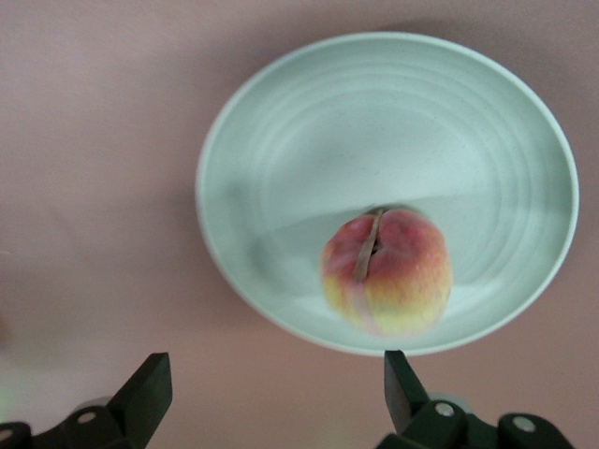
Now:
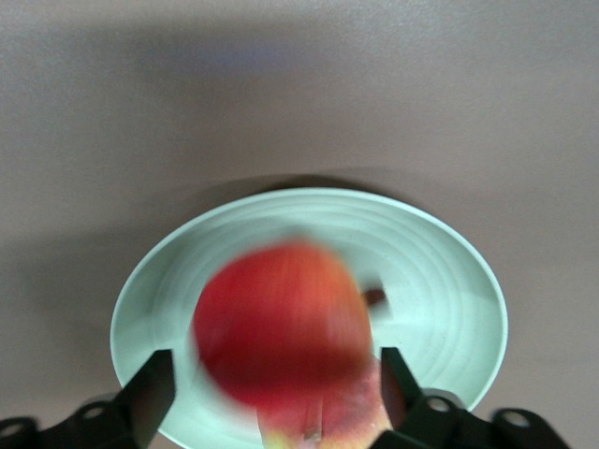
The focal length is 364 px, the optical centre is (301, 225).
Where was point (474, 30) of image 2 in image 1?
out of view
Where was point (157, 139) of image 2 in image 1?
[215, 27]
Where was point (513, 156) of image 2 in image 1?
out of view
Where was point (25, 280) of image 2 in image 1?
[140, 171]
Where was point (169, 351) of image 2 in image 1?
on the gripper
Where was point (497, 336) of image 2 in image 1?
[568, 194]
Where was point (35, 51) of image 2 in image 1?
out of view
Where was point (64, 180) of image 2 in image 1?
[154, 77]
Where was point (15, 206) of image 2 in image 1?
[126, 106]
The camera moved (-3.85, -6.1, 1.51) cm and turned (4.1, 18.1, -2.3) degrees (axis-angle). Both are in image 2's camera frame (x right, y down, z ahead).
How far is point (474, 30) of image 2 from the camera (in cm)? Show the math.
Same point in image 1: out of view, so can't triangulate
Depth by eye ≈ 15.3 cm
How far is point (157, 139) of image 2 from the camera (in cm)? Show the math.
Same point in image 1: (215, 27)
Lens distortion: small
Without the rotation = (215, 27) rotated by (-4.1, -18.1, 2.3) degrees = (94, 30)
Parallax in y = 30 − 139 = -109 px
Pixels from centre = 30 − 225 = -195 px
Depth = (focal length × move down − pixels from centre × move ahead) ÷ parallax = (364 × (-6.1) − (-195) × 1.51) ÷ (-109) = (-2220.4 − (-294.45)) ÷ (-109) = -1925.95 ÷ (-109) = 17.7 cm
